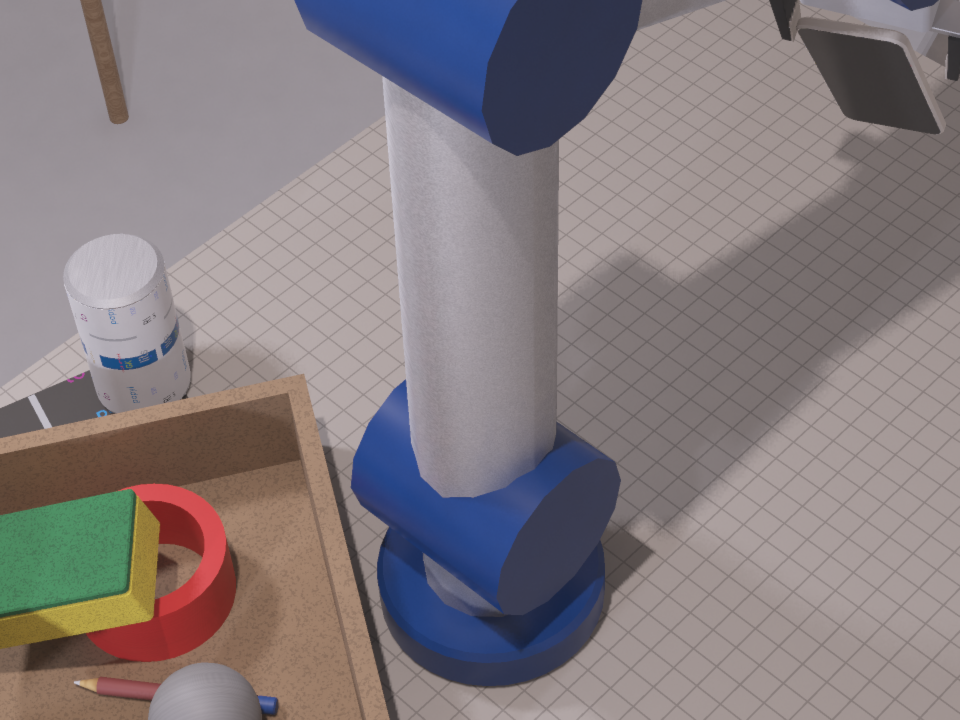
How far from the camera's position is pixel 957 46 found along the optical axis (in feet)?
3.93

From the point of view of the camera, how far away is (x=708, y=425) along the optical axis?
135.0 cm

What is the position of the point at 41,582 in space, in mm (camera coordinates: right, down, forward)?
(-259, 131, 1179)

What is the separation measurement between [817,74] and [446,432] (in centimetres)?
61.7

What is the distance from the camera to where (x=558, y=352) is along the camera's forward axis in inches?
54.97

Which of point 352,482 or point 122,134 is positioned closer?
point 352,482

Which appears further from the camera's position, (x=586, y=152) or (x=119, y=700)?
(x=586, y=152)

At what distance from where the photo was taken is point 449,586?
120.6 centimetres

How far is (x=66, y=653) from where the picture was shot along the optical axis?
1.25 metres

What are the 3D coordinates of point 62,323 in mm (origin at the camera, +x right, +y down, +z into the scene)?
(-553, -48, 2642)

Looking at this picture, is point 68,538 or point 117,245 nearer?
point 68,538

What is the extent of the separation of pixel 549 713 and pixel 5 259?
66.75 inches

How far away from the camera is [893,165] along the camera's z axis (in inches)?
59.09

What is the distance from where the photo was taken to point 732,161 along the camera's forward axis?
1510 mm

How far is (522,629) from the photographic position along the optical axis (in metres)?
1.21

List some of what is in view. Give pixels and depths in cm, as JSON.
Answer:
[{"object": "can", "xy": [127, 322], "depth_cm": 129.3}]

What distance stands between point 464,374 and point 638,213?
468 millimetres

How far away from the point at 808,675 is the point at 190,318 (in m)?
0.51
